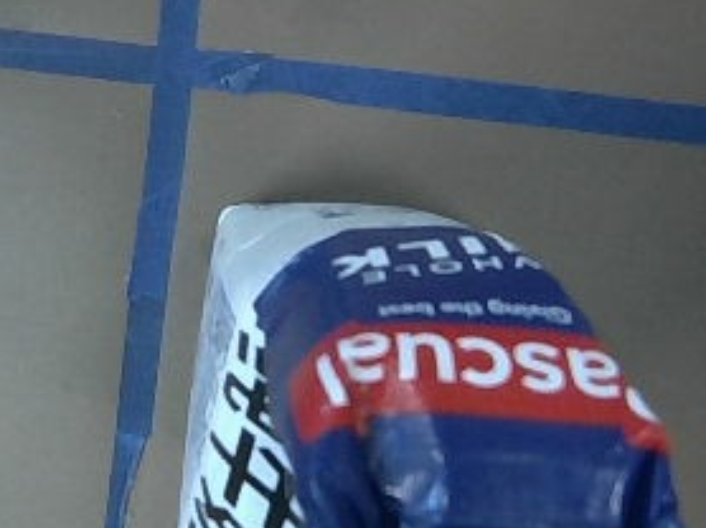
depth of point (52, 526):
32.7 centimeters
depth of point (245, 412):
20.4 centimeters
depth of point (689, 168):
31.7 centimeters
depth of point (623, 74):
31.0 centimeters
